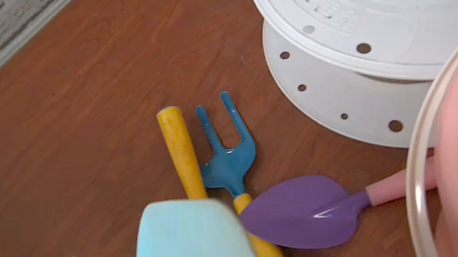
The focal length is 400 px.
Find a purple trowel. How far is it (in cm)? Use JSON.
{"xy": [305, 215], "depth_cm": 35.9}
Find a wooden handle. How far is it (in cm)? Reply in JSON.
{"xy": [173, 125], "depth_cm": 39.9}
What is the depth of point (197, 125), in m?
0.44
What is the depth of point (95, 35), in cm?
54.6
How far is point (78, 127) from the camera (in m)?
0.48
